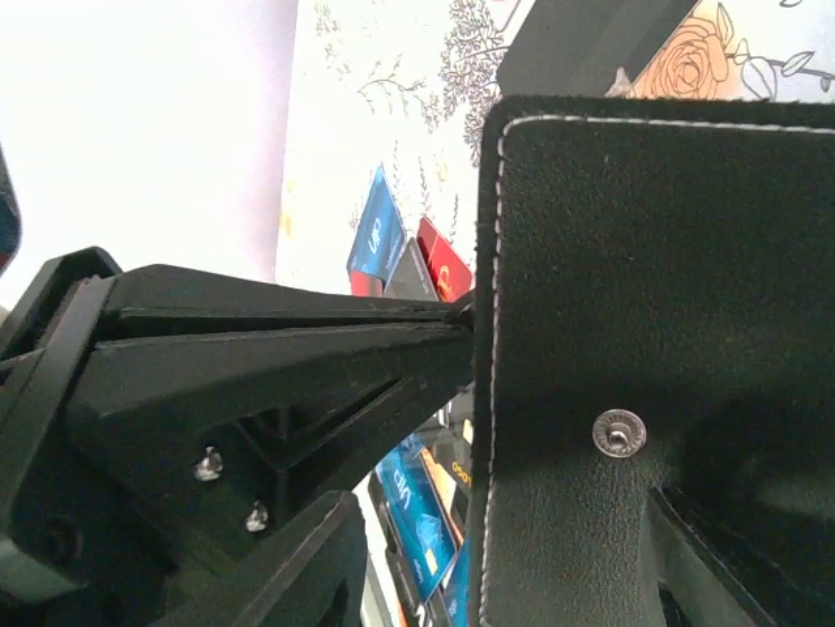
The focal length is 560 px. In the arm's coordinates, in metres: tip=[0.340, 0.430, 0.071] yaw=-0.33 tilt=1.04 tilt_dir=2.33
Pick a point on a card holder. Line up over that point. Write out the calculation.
Card holder: at (762, 264)
Spot straight below the gripper: (548, 508)
Gap right in the picture ~ 0.029 m
Gap up in the picture ~ 0.042 m
Picture right, in the arm's axes = (cos(yaw), sin(yaw)) = (cos(-0.33), sin(-0.33)) = (0.946, -0.324)
Picture up, in the arm's axes = (-sin(yaw), cos(yaw)) = (0.324, 0.946)
Move = gap right * picture right + gap up * picture up = 0.029 * (0.946, -0.324) + 0.042 * (0.324, 0.946) = (0.041, 0.030) m
Goal = tip + move = (0.340, 0.430) + (0.041, 0.030) = (0.381, 0.460) m
Distance to move = sqrt(0.041**2 + 0.030**2) = 0.051 m
Lined up before the move (within 0.02 m)? 0.051 >= 0.02, so no
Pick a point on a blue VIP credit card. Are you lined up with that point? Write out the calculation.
Blue VIP credit card: at (379, 238)
Spot straight below the gripper: (548, 508)
Gap right in the picture ~ -0.216 m
Gap up in the picture ~ 0.073 m
Picture right, in the arm's axes = (cos(yaw), sin(yaw)) = (cos(-0.33), sin(-0.33)) = (0.946, -0.324)
Picture up, in the arm's axes = (-sin(yaw), cos(yaw)) = (0.324, 0.946)
Move = gap right * picture right + gap up * picture up = -0.216 * (0.946, -0.324) + 0.073 * (0.324, 0.946) = (-0.181, 0.139) m
Goal = tip + move = (0.340, 0.430) + (-0.181, 0.139) = (0.159, 0.569) m
Distance to move = sqrt((-0.181)**2 + 0.139**2) = 0.228 m
Lined up (within 0.02 m)? 0.228 >= 0.02, so no
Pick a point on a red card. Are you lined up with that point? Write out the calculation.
Red card: at (452, 274)
Spot straight below the gripper: (548, 508)
Gap right in the picture ~ -0.133 m
Gap up in the picture ~ 0.049 m
Picture right, in the arm's axes = (cos(yaw), sin(yaw)) = (cos(-0.33), sin(-0.33)) = (0.946, -0.324)
Picture up, in the arm's axes = (-sin(yaw), cos(yaw)) = (0.324, 0.946)
Move = gap right * picture right + gap up * picture up = -0.133 * (0.946, -0.324) + 0.049 * (0.324, 0.946) = (-0.110, 0.089) m
Goal = tip + move = (0.340, 0.430) + (-0.110, 0.089) = (0.230, 0.519) m
Distance to move = sqrt((-0.110)**2 + 0.089**2) = 0.141 m
Lined up (within 0.02 m)? 0.141 >= 0.02, so no
